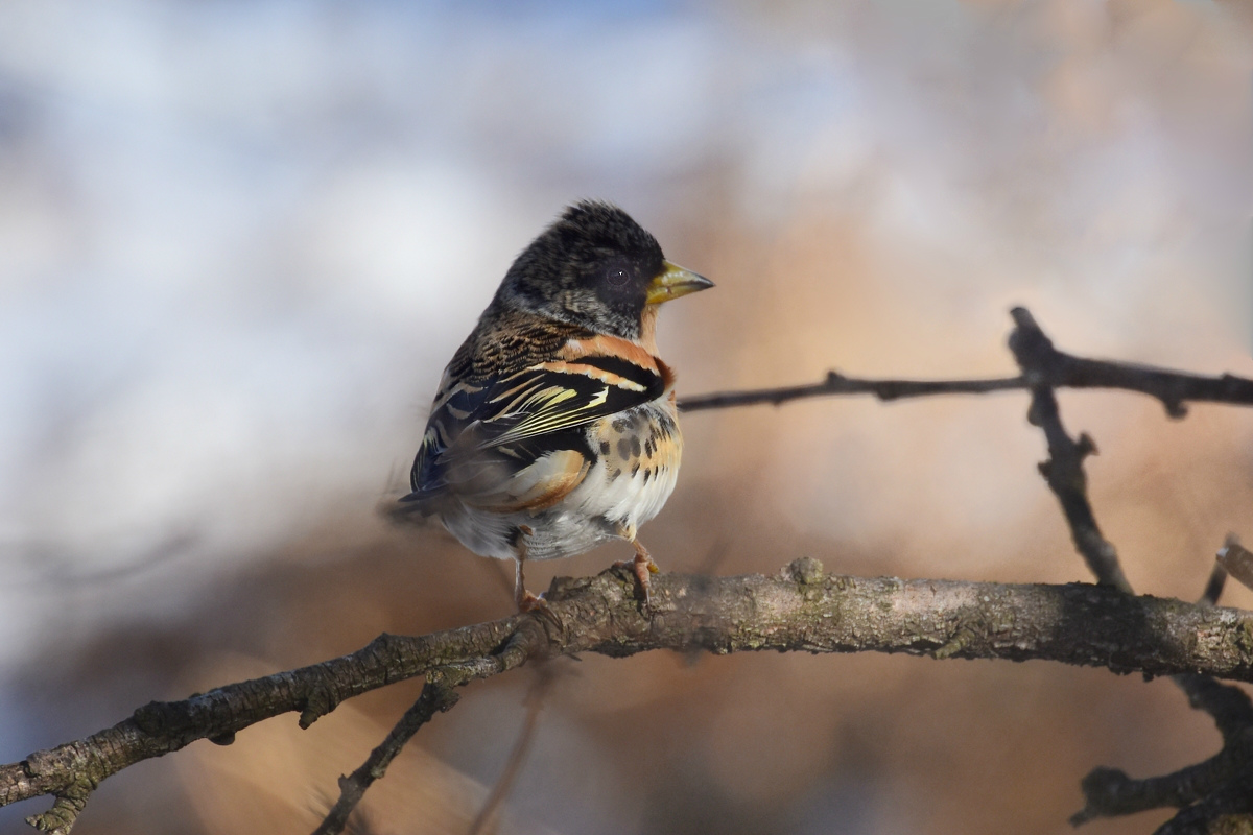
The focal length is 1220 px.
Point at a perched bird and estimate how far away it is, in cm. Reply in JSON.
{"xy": [558, 401], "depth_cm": 27.7}
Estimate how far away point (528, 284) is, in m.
0.366
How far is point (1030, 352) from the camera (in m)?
0.279
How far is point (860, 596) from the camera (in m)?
0.263
